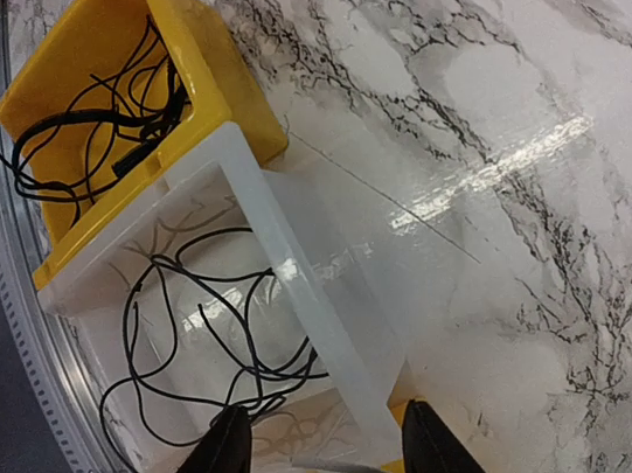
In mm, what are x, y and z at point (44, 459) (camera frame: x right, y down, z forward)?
(-307, 256, 337)

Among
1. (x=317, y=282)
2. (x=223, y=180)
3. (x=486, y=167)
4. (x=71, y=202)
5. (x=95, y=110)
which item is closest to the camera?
(x=317, y=282)

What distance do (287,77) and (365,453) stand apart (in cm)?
17.6

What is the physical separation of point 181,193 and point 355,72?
0.106m

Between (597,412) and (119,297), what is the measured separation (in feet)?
0.912

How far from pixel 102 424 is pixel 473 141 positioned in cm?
32.4

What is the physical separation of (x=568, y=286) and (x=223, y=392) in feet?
0.630

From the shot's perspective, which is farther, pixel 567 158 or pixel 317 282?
pixel 567 158

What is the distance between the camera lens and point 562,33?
14.7cm

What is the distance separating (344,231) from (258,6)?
0.137 m

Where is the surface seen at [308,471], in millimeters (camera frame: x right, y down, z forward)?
(-3, 79, 120)

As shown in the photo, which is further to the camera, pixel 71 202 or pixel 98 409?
pixel 98 409

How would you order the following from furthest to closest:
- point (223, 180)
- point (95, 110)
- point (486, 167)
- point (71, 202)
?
point (71, 202) → point (95, 110) → point (486, 167) → point (223, 180)

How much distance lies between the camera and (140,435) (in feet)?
0.650

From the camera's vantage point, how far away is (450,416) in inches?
7.02

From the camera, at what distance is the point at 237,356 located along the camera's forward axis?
0.706 feet

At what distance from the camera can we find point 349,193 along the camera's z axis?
191mm

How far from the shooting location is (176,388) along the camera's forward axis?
0.771 ft

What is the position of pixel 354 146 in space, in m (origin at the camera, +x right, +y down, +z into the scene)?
(0.018, -0.043, 0.188)

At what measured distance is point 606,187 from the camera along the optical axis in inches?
5.75

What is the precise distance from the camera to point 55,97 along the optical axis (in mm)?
204

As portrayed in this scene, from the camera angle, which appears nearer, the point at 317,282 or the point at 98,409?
the point at 317,282

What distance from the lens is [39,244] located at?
29.5cm
